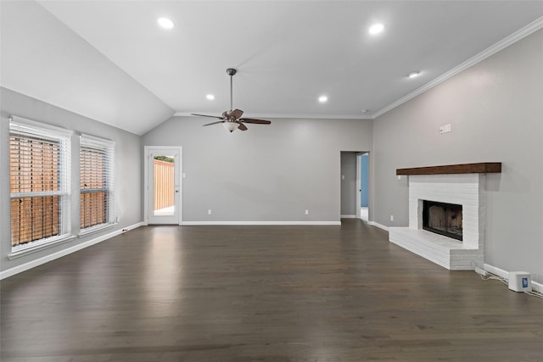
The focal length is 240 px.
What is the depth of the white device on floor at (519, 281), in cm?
254.1
